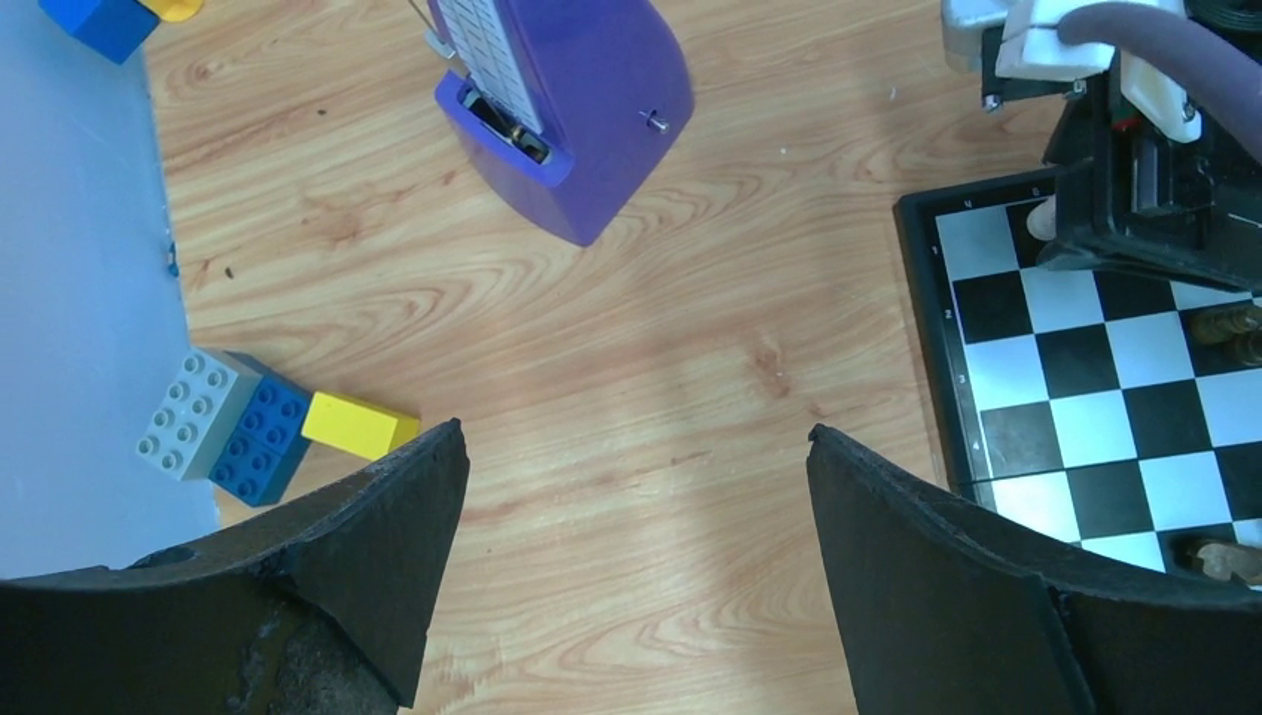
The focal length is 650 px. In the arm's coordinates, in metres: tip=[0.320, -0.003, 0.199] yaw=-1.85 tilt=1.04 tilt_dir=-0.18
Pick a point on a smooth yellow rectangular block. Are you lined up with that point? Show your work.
Smooth yellow rectangular block: at (353, 425)
Where the gripper would land if lowered straight down: (696, 450)
Error right in the image ≈ -0.175 m
Error up in the image ≈ 0.011 m
Image right, in the arm's axes = (cos(yaw), sin(yaw)) = (cos(-1.85), sin(-1.85)) = (-0.276, -0.961)
Image up, in the arm's axes = (-sin(yaw), cos(yaw)) = (0.961, -0.276)
Move = error right × image right + error up × image up = -0.175 × (-0.276, -0.961) + 0.011 × (0.961, -0.276) = (0.059, 0.165) m
Goal = tip + move = (0.320, -0.003) + (0.059, 0.165) = (0.379, 0.162) m
Length of the move = √(0.059² + 0.165²) = 0.175 m
Lined up (within 0.02 m)? 0.175 ≥ 0.02, so no
